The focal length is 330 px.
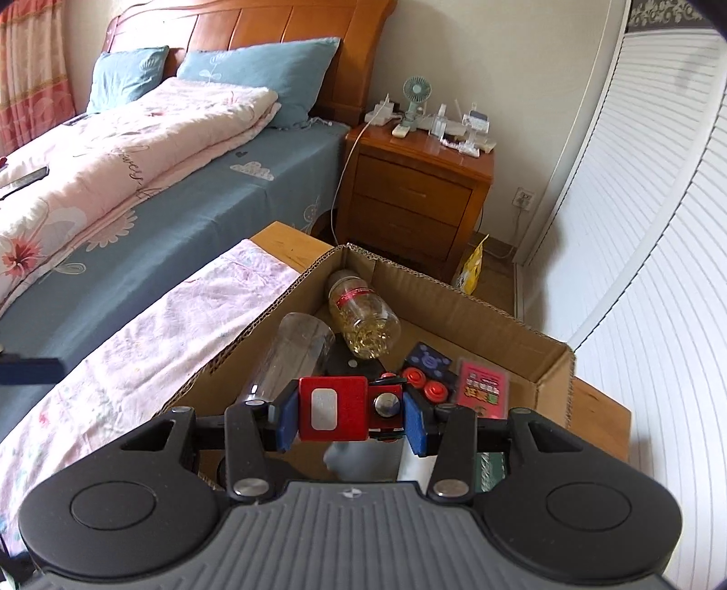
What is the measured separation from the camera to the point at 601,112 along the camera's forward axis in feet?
2.600

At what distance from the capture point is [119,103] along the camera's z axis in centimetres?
113.3

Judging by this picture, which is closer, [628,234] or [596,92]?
[628,234]

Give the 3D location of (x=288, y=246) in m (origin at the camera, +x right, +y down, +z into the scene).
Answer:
(-0.082, -0.086, 0.432)

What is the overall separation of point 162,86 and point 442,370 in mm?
1307

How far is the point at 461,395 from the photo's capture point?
0.278 meters

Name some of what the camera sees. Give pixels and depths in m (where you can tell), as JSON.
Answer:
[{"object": "wooden nightstand", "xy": [418, 190], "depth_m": 1.007}, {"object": "clear jar", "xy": [295, 358]}, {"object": "red-buttoned toy", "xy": [424, 379], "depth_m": 0.267}, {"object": "cardboard box", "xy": [300, 291], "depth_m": 0.288}, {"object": "pink card", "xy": [483, 387], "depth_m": 0.287}, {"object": "red toy truck", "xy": [348, 408], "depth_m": 0.116}]

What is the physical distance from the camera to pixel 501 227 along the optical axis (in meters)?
1.368

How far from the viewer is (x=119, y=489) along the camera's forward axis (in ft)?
0.152

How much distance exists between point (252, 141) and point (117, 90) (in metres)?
1.129

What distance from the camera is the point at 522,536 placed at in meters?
0.040

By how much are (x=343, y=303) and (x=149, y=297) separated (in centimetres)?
39.1

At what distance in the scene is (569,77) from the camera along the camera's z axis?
823mm

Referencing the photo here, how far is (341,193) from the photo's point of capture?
110.8 cm

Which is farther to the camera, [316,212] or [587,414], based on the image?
[316,212]

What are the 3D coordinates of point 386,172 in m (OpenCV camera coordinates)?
(0.110, -0.441, 1.001)

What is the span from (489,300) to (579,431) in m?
1.032

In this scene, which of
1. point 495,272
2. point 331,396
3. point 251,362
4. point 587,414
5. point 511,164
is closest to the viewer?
point 331,396
